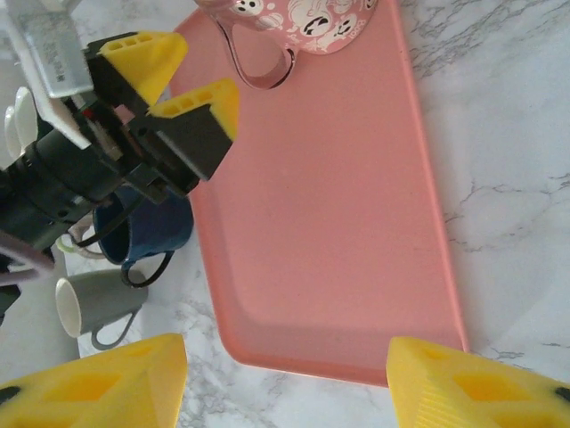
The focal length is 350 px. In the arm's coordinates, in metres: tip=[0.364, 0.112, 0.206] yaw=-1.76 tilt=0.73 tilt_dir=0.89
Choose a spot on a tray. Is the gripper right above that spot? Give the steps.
Tray: pixel (321, 223)
Going straight down, the gripper lands at: (461, 245)
Offset right in the image ≈ -0.114 m
Offset up in the image ≈ 0.008 m
Image right, in the arm's axes = (cos(yaw), sin(yaw)) = (cos(-1.76), sin(-1.76)) = (-0.188, -0.982)
Image up, in the arm's axes = (-sin(yaw), cos(yaw)) = (0.982, -0.188)
Move = offset right × image right + offset up × image up = -0.114 × (-0.188, -0.982) + 0.008 × (0.982, -0.188) = (0.029, 0.110) m
New position = tip + move = (0.364, 0.112) + (0.029, 0.110) = (0.393, 0.222) m
Distance to move = √(0.029² + 0.110²) = 0.114 m
Lined up (within 0.02 m)? 0.114 ≥ 0.02, so no
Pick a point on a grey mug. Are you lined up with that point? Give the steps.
Grey mug: pixel (93, 299)
Going straight down, the gripper lands at: (461, 245)
Offset right in the image ≈ -0.416 m
Offset up in the image ≈ -0.107 m
Image right, in the arm's axes = (cos(yaw), sin(yaw)) = (cos(-1.76), sin(-1.76)) = (-0.188, -0.982)
Image up, in the arm's axes = (-sin(yaw), cos(yaw)) = (0.982, -0.188)
Move = offset right × image right + offset up × image up = -0.416 × (-0.188, -0.982) + (-0.107) × (0.982, -0.188) = (-0.027, 0.429) m
New position = tip + move = (0.364, 0.112) + (-0.027, 0.429) = (0.337, 0.541) m
Distance to move = √((-0.027)² + 0.429²) = 0.430 m
Lined up (within 0.02 m)? 0.430 ≥ 0.02, so no
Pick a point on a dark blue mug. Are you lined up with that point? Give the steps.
Dark blue mug: pixel (148, 227)
Going straight down, the gripper lands at: (461, 245)
Offset right in the image ≈ -0.294 m
Offset up in the image ≈ -0.004 m
Image right, in the arm's axes = (cos(yaw), sin(yaw)) = (cos(-1.76), sin(-1.76)) = (-0.188, -0.982)
Image up, in the arm's axes = (-sin(yaw), cos(yaw)) = (0.982, -0.188)
Move = offset right × image right + offset up × image up = -0.294 × (-0.188, -0.982) + (-0.004) × (0.982, -0.188) = (0.051, 0.289) m
New position = tip + move = (0.364, 0.112) + (0.051, 0.289) = (0.415, 0.401) m
Distance to move = √(0.051² + 0.289²) = 0.293 m
Lined up (within 0.02 m)? 0.293 ≥ 0.02, so no
